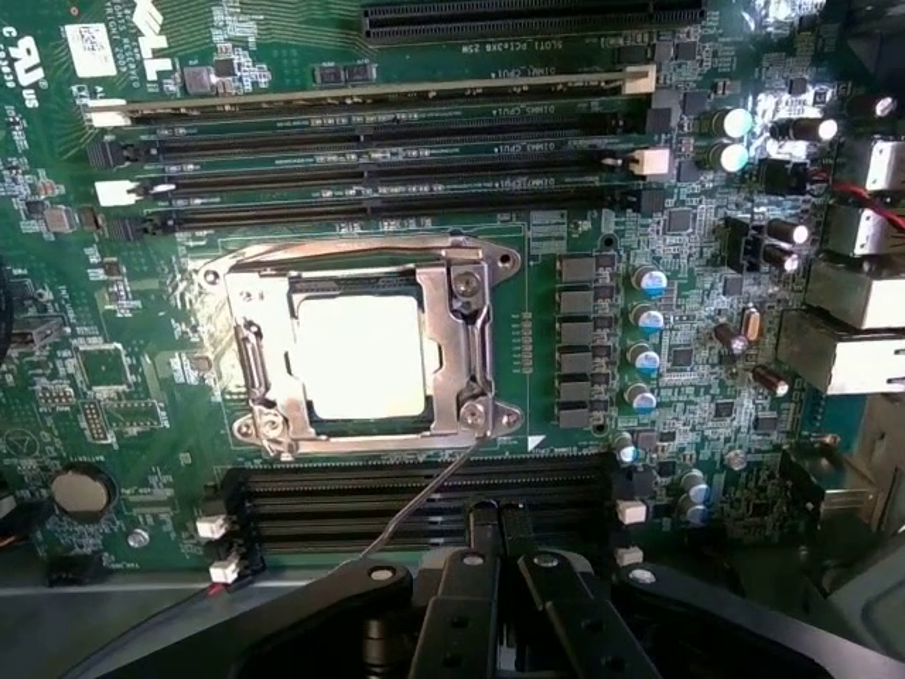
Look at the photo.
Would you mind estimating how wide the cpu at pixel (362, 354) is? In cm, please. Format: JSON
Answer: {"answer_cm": 4.3}
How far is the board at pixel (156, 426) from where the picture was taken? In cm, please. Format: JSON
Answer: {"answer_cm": 19.9}
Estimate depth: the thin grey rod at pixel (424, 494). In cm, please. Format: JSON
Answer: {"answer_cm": 20.1}
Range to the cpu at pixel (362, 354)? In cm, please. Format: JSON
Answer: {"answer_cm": 17.9}
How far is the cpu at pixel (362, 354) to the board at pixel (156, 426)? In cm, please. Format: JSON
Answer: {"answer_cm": 8.4}
